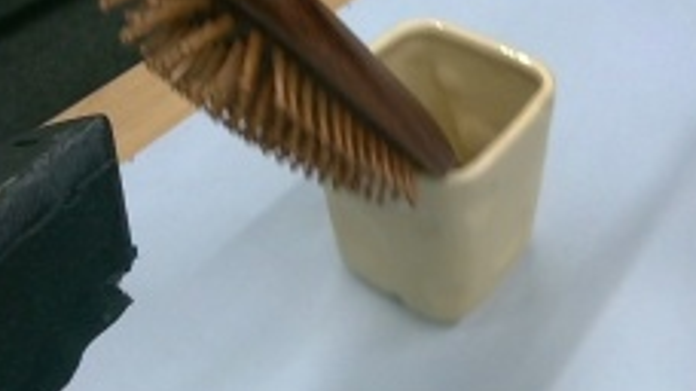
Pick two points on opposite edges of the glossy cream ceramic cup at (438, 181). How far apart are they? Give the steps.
Actual span: about 12.9 cm
Endpoints: (401, 302), (484, 36)
Span in the image = sqrt((484 - 401)^2 + (302 - 36)^2) = 279 px
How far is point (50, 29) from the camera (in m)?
1.633
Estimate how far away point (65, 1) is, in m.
1.706
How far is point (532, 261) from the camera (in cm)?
34.4
